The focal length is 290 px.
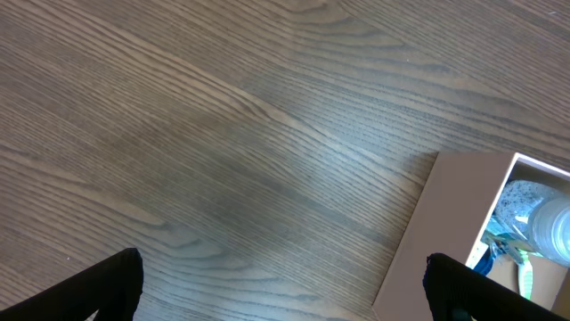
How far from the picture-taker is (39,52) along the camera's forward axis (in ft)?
0.976

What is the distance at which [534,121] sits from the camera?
0.309m

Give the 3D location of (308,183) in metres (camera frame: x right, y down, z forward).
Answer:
(0.023, 0.023, 0.307)

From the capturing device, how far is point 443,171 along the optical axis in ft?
0.927

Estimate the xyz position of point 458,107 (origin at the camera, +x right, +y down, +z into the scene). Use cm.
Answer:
(18.4, -5.8, 30.7)

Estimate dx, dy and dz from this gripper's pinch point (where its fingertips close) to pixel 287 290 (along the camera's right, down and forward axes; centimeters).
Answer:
(0.2, 10.5, 21.6)

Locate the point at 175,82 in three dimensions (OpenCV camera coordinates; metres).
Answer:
(-0.116, -0.082, 0.301)

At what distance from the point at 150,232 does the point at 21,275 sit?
14.6cm

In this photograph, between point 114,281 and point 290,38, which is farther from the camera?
point 290,38

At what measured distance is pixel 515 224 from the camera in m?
0.207

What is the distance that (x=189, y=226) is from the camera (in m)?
0.307

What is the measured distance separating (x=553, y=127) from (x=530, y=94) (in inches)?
1.70

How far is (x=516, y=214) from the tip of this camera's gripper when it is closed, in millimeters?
202

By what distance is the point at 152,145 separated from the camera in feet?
0.994

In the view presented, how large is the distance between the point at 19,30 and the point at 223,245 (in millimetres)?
306

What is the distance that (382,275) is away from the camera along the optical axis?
0.313 metres

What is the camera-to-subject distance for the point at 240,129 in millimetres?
304

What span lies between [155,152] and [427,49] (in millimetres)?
307

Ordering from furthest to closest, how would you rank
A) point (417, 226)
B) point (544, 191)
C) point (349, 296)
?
point (349, 296) → point (417, 226) → point (544, 191)

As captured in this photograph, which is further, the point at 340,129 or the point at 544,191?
the point at 340,129

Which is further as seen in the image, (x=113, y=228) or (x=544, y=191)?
(x=113, y=228)

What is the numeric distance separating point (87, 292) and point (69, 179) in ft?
0.969

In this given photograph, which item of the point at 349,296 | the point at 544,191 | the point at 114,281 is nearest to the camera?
the point at 114,281

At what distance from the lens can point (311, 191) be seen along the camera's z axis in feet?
1.010

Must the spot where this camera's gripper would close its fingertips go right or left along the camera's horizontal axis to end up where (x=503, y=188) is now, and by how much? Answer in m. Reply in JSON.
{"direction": "right", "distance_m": 0.164}

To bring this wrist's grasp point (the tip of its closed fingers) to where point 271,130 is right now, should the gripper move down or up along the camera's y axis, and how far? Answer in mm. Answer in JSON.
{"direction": "up", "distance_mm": 66}

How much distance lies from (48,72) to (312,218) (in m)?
0.315
